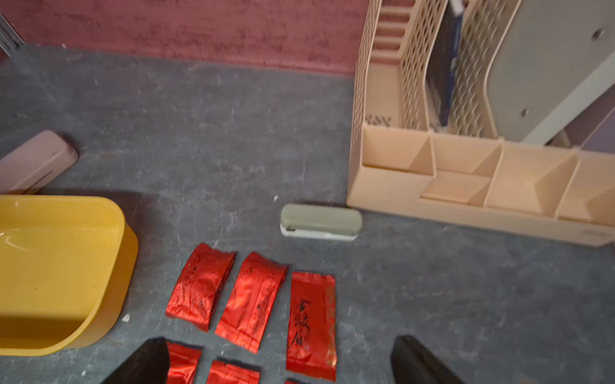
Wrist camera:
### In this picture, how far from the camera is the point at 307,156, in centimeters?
~44.2cm

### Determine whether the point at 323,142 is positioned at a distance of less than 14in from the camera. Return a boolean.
false

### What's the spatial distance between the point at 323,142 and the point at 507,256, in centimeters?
~29.2cm

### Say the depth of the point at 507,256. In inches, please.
~15.0in

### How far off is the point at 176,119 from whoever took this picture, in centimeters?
~46.4cm

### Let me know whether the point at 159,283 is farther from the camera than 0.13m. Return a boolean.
true

